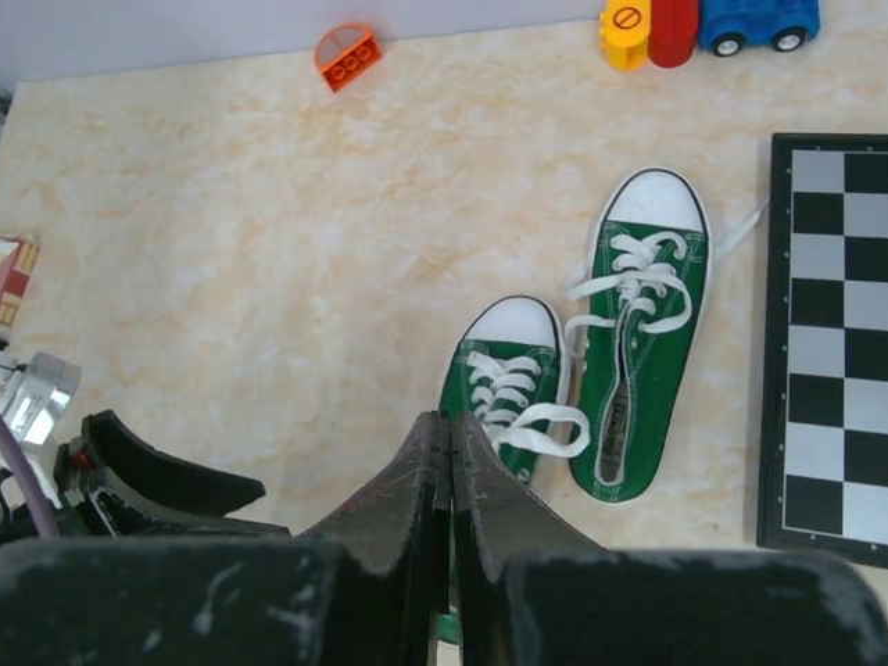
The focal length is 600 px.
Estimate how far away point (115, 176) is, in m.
0.652
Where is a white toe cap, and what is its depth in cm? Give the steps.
Position in the image: (654, 200)
Endpoints: (618, 192), (698, 202)
Span in the image = sqrt((698 - 618)^2 + (202 - 192)^2) = 81 px
Physical span: about 6.1 cm
Distance = focal length * physical span / span in the image = 600 * 6.1 / 81 = 45.2 cm
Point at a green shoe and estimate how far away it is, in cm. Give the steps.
Position in the image: (647, 287)
Endpoints: (582, 487), (671, 172)
Span in the image = sqrt((671 - 582)^2 + (487 - 172)^2) = 327 px
Physical span: about 24.9 cm
Distance = focal length * physical span / span in the image = 600 * 24.9 / 327 = 45.7 cm
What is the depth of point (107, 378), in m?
0.580
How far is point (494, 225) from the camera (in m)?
0.532
